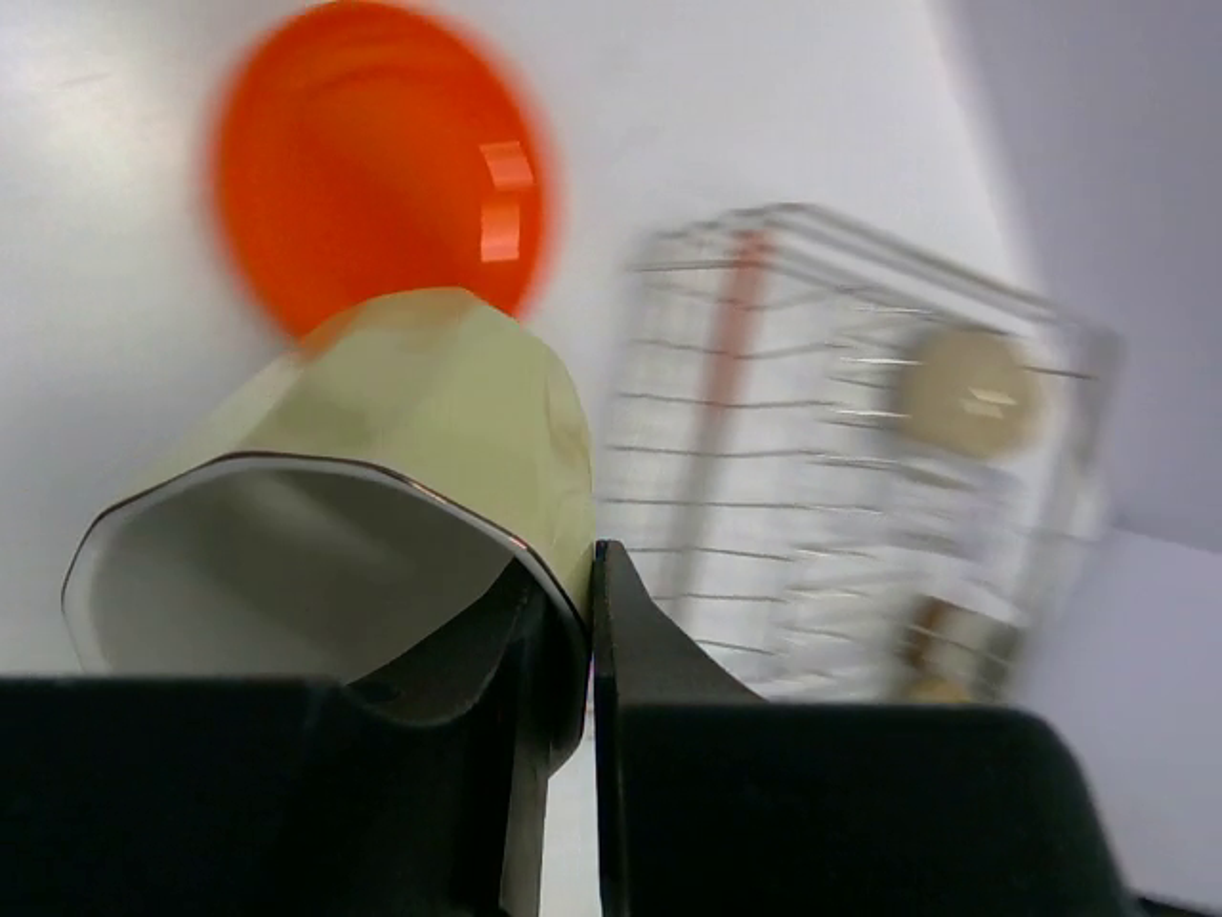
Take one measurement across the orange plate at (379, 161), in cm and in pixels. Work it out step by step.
True size ~ 14.2 cm
Opposite edges: (213, 180), (538, 146)
Apparent size = sqrt((538 - 213)**2 + (180 - 146)**2) = 327 px
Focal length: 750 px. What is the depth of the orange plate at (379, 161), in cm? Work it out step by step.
Distance from the camera = focal length * true size / apparent size = 750 * 14.2 / 327 = 32.6 cm
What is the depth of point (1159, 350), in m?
0.667
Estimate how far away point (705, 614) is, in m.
0.527
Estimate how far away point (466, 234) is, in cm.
34.9
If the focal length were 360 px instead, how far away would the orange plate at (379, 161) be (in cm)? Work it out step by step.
Distance from the camera = focal length * true size / apparent size = 360 * 14.2 / 327 = 15.6 cm
